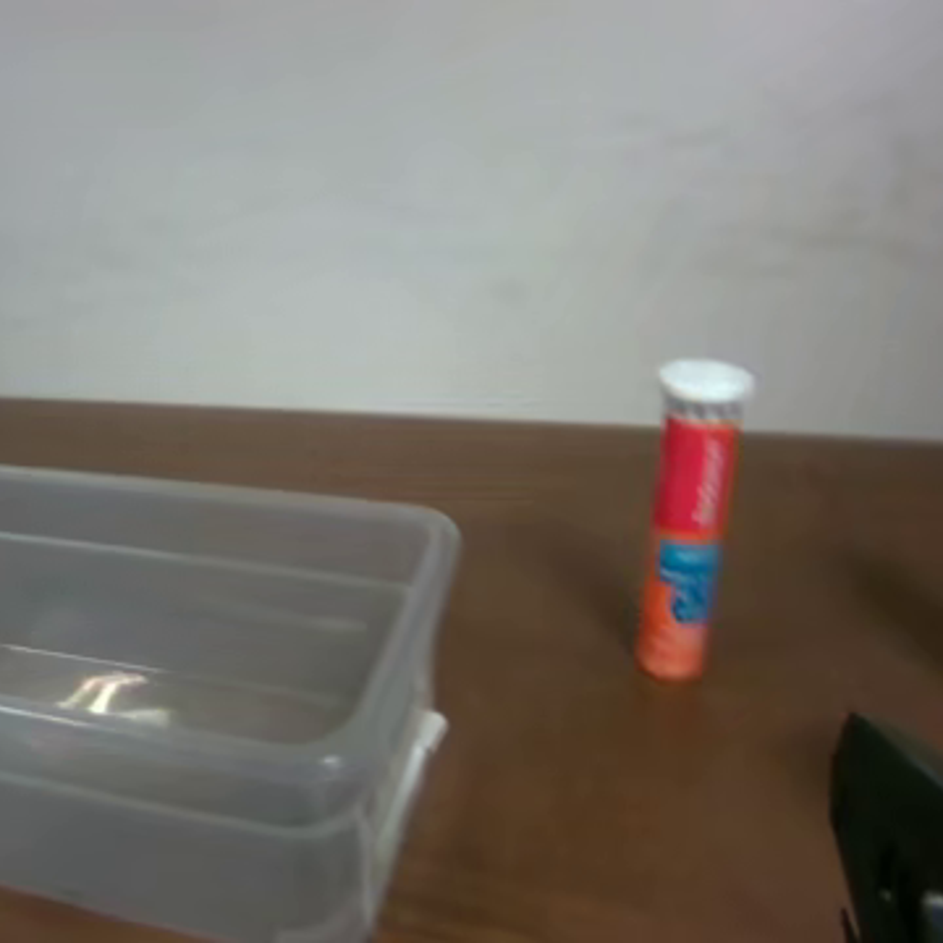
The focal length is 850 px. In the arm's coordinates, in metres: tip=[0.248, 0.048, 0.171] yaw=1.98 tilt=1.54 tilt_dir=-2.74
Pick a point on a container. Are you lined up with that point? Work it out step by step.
Container: at (147, 640)
Going straight down, the gripper lands: below the image
Offset right in the image ≈ -0.105 m
Offset up in the image ≈ 0.241 m
Image right, in the arm's axes = (cos(yaw), sin(yaw)) = (cos(1.98), sin(1.98)) = (-0.398, 0.917)
Image up, in the arm's axes = (-sin(yaw), cos(yaw)) = (-0.917, -0.398)
Move = offset right × image right + offset up × image up = -0.105 × (-0.398, 0.917) + 0.241 × (-0.917, -0.398) = (-0.179, -0.192) m
Target = tip + move = (0.248, 0.048) + (-0.179, -0.192) = (0.069, -0.144) m
Length of the move = √((-0.179)² + (-0.192)²) = 0.262 m
Lined up (within 0.02 m)? 0.262 ≥ 0.02, so no
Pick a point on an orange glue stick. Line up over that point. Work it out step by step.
Orange glue stick: at (708, 383)
Going straight down, the gripper lands: below the image
Offset right in the image ≈ 0.127 m
Offset up in the image ≈ 0.226 m
Image right, in the arm's axes = (cos(yaw), sin(yaw)) = (cos(1.98), sin(1.98)) = (-0.398, 0.917)
Image up, in the arm's axes = (-sin(yaw), cos(yaw)) = (-0.917, -0.398)
Move = offset right × image right + offset up × image up = 0.127 × (-0.398, 0.917) + 0.226 × (-0.917, -0.398) = (-0.258, 0.027) m
Target = tip + move = (0.248, 0.048) + (-0.258, 0.027) = (-0.010, 0.075) m
Length of the move = √((-0.258)² + 0.027²) = 0.259 m
Lined up already (within 0.02 m)? 0.259 ≥ 0.02, so no
